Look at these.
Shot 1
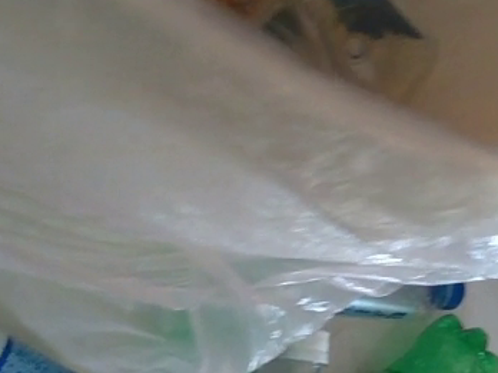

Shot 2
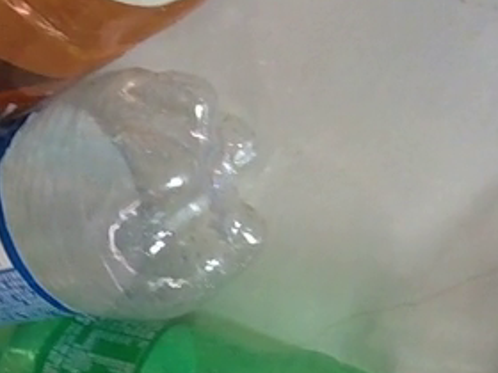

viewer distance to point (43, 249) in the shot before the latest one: 10.7 cm
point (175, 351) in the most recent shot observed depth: 18.9 cm
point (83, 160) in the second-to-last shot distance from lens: 7.1 cm
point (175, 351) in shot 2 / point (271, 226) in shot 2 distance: 4.7 cm
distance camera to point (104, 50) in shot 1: 4.7 cm
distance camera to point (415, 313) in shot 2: 20.5 cm
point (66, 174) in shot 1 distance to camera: 7.7 cm
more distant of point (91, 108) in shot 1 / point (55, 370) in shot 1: point (55, 370) in shot 1
